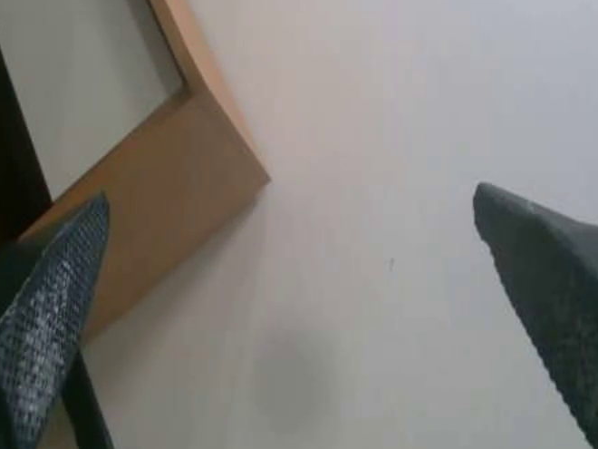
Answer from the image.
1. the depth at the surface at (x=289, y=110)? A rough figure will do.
Roughly 71 centimeters.
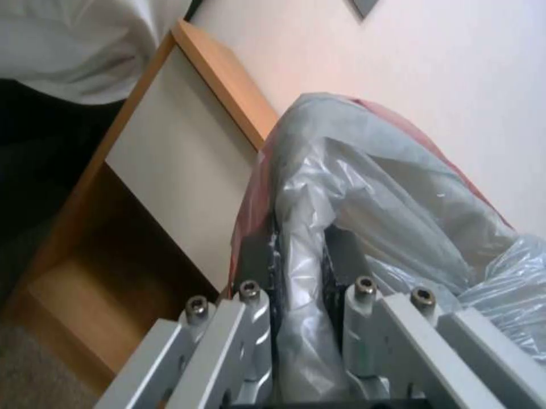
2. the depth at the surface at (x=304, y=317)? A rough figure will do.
Roughly 10 centimeters.
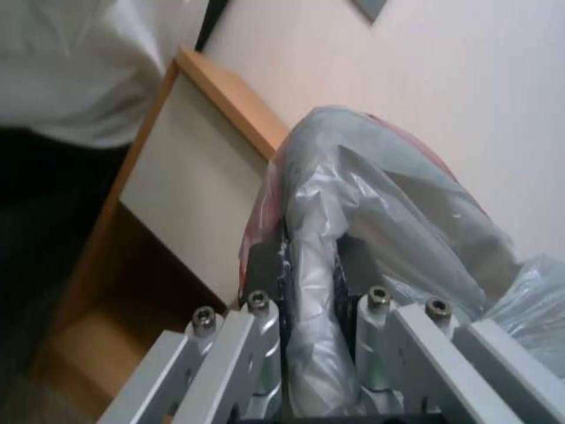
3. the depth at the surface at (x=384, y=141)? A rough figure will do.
Roughly 15 centimeters.
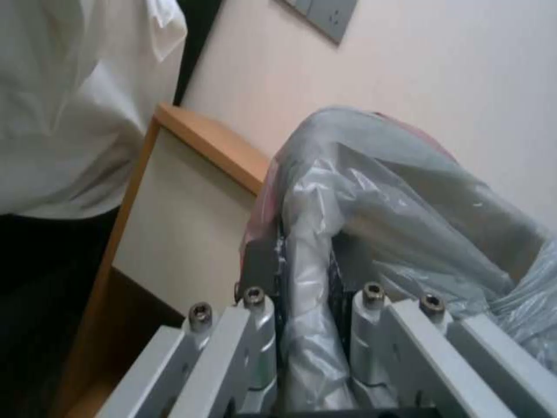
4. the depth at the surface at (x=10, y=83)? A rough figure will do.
Roughly 16 centimeters.
